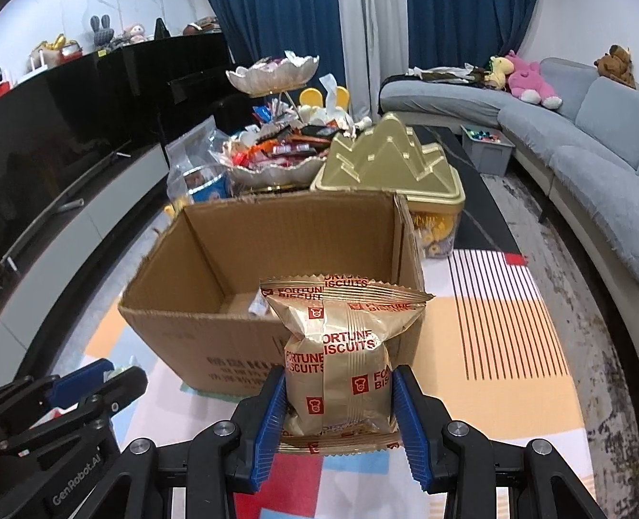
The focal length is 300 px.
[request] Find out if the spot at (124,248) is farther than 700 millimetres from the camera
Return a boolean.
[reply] True
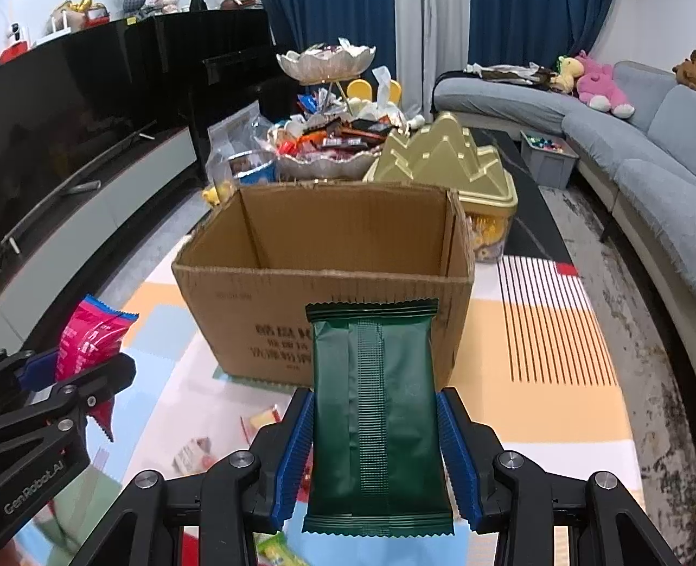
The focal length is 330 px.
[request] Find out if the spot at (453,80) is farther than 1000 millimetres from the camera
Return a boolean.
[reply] True
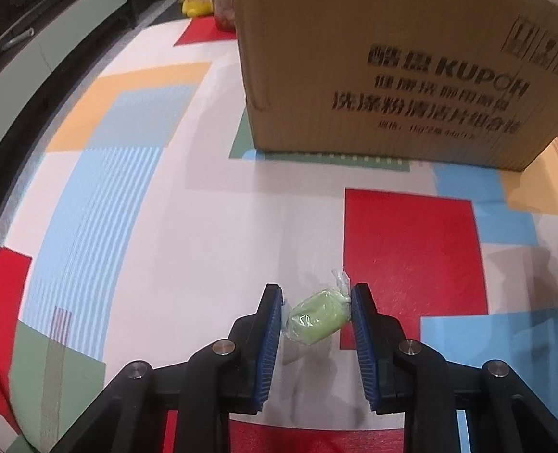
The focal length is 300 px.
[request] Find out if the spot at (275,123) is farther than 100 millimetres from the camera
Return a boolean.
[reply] True
